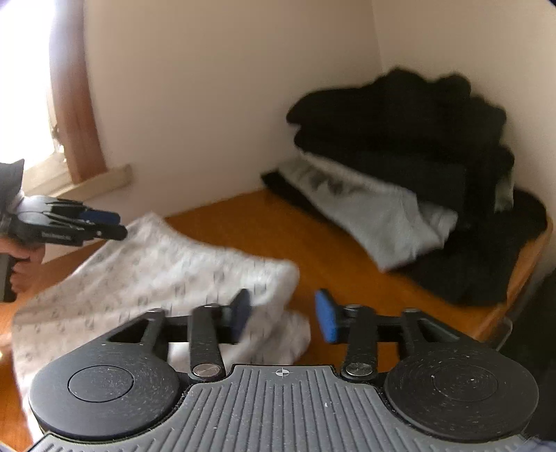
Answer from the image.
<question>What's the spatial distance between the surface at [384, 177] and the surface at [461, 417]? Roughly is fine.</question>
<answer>11 inches.</answer>
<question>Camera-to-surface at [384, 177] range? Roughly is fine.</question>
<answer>11 inches.</answer>
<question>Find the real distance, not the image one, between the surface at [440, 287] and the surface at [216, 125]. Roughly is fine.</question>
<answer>16 inches.</answer>
